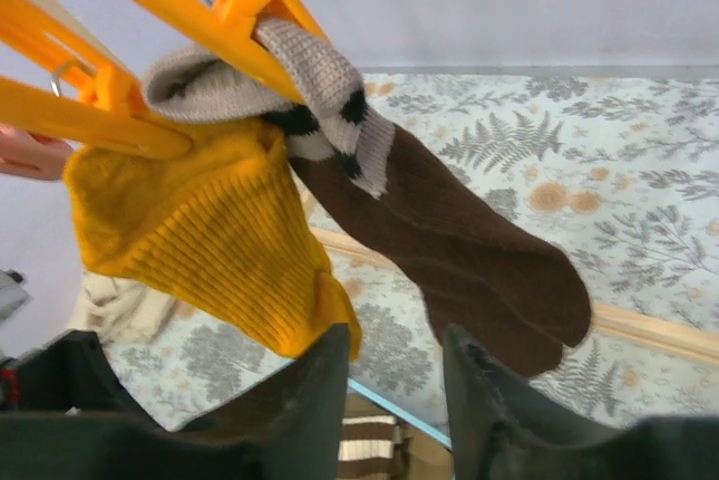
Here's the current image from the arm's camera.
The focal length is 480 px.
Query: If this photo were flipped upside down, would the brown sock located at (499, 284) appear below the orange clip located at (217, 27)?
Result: no
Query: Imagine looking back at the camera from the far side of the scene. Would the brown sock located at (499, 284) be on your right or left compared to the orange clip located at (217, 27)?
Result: left
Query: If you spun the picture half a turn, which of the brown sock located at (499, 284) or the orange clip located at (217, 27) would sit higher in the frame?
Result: the brown sock
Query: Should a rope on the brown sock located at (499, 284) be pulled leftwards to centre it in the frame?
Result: yes
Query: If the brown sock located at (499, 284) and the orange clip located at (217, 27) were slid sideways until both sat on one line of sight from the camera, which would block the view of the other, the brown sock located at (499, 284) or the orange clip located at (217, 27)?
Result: the orange clip
